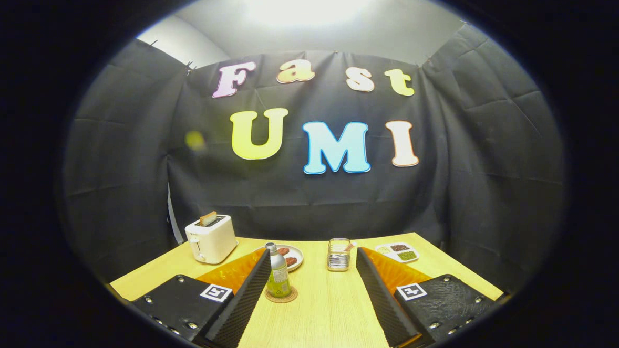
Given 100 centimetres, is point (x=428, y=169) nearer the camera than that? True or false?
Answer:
true
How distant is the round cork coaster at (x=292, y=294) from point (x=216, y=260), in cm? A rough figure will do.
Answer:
33 centimetres
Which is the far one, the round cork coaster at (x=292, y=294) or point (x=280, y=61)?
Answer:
point (x=280, y=61)
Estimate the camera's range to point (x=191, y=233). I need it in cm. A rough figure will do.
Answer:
46 centimetres
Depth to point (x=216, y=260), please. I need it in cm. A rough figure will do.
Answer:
48 centimetres
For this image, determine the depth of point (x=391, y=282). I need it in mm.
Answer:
76 millimetres
